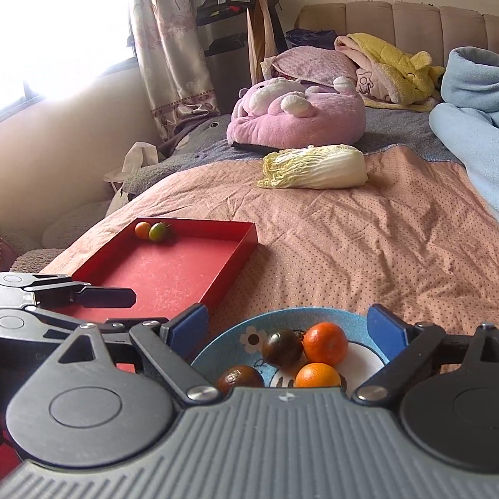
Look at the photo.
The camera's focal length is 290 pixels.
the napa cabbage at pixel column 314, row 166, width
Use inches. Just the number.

3.2

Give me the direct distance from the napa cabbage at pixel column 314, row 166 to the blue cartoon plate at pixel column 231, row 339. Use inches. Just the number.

13.1

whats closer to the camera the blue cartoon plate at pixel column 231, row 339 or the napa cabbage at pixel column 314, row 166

blue cartoon plate

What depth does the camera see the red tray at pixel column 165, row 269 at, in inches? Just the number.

15.1

